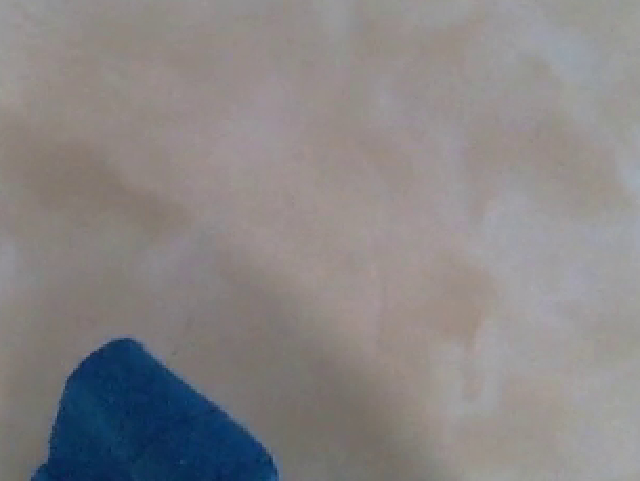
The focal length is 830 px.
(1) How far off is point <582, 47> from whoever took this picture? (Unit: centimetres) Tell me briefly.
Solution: Somewhere near 15 centimeters.
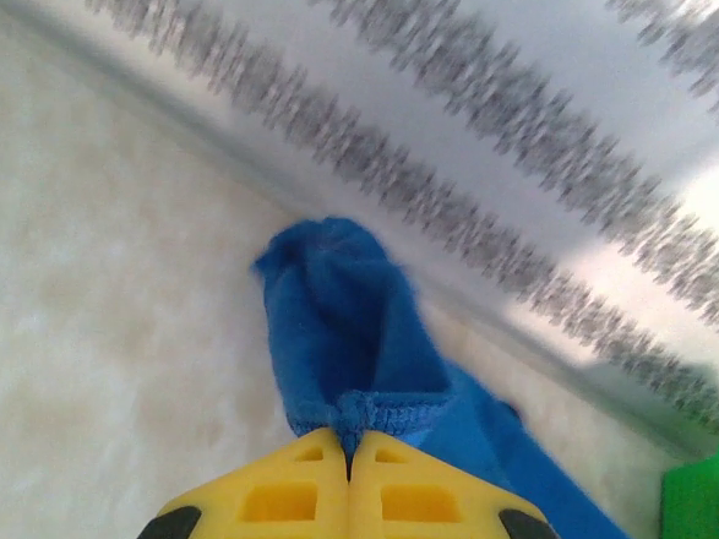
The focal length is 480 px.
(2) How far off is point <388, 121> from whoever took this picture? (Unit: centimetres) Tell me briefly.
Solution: Somewhere near 44 centimeters.
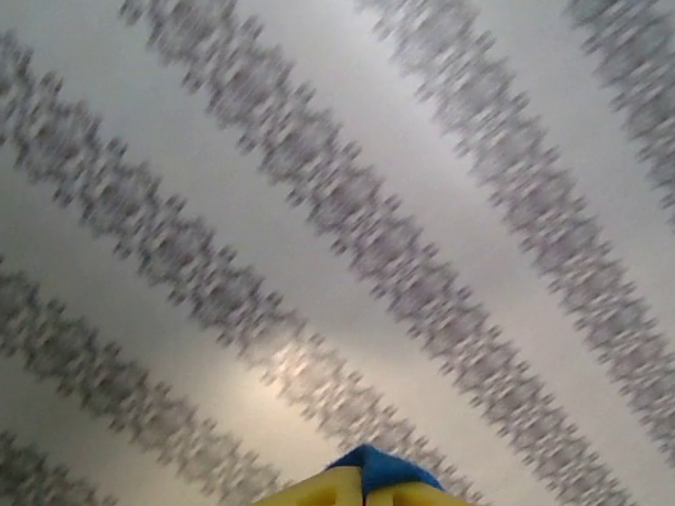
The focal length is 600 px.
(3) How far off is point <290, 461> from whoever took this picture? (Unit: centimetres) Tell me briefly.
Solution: Somewhere near 61 centimeters.
